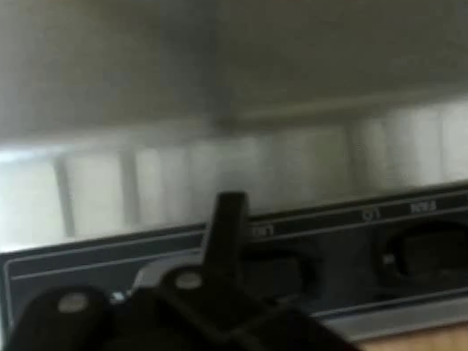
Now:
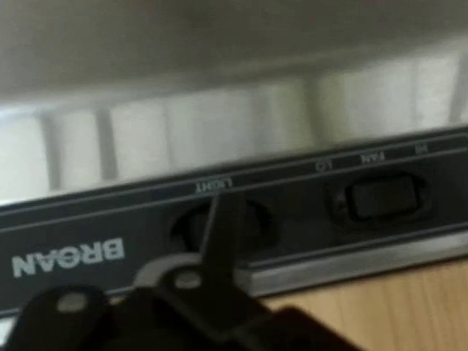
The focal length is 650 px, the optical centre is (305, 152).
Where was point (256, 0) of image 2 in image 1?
[309, 45]
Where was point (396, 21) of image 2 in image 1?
[454, 64]
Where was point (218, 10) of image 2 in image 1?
[268, 54]
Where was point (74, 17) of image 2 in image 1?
[114, 61]
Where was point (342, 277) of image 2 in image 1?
[387, 334]
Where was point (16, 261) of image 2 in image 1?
hidden
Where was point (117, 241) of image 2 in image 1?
hidden
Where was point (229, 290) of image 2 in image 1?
on the gripper
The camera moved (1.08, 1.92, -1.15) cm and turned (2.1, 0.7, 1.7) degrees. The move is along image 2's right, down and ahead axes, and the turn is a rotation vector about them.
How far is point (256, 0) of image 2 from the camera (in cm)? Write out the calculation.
Same point in image 1: (309, 45)
Lens distortion: small
With the camera's turn undone = (309, 45) rotated by (-2.1, -0.7, -1.7) degrees = (298, 69)
Parallax in y = 69 - 0 = 69 px
Pixels from centre = 69 - 152 = -83 px
Depth = (focal length · move down - pixels from centre · move ahead) / parallax = (650 · 1.92 - (-83) · (-1.15)) / 69 = (1248 - 95.45) / 69 = 1152.55 / 69 = 16.7 cm
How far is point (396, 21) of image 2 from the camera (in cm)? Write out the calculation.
Same point in image 1: (454, 64)
Lens distortion: small
With the camera's turn undone = (454, 64) rotated by (-2.1, -0.7, -1.7) degrees = (443, 84)
Parallax in y = 84 - 21 = 63 px
Pixels from centre = 84 - 152 = -68 px
Depth = (focal length · move down - pixels from centre · move ahead) / parallax = (650 · 1.92 - (-68) · (-1.15)) / 63 = (1248 - 78.2) / 63 = 1169.8 / 63 = 18.6 cm
